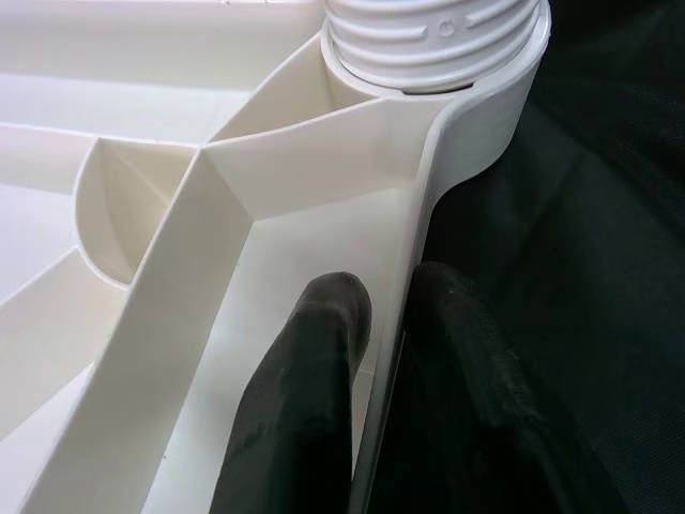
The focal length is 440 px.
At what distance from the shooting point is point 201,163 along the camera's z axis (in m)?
0.139

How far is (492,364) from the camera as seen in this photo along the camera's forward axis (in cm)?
6.2

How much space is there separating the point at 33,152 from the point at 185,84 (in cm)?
7.6

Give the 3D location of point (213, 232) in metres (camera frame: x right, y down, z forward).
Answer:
(-0.045, -0.008, 0.146)

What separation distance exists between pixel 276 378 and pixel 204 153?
99 millimetres

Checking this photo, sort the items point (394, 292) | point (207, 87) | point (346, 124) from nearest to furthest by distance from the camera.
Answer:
1. point (394, 292)
2. point (346, 124)
3. point (207, 87)

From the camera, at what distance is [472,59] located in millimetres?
110

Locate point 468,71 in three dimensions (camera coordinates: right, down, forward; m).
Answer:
(0.031, -0.048, 0.112)

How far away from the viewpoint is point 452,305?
74mm

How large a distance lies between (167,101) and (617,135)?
193mm

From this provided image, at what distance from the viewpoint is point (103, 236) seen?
0.147m

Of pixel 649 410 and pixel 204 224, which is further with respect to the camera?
pixel 204 224

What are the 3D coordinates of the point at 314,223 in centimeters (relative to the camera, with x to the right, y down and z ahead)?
(-1.2, -1.2, 15.8)

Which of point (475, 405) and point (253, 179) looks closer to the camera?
point (475, 405)

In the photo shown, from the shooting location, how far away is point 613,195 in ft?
0.452

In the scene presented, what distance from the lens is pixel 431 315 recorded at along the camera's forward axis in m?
0.078

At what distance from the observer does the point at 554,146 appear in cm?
15.2

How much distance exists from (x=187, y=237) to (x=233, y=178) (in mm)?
28

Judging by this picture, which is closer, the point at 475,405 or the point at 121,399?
the point at 475,405

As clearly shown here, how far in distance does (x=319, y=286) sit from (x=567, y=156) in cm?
11.2

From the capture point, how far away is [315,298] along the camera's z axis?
3.05 inches

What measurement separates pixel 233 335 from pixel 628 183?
0.138 metres

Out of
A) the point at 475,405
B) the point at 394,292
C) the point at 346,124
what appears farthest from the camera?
the point at 346,124
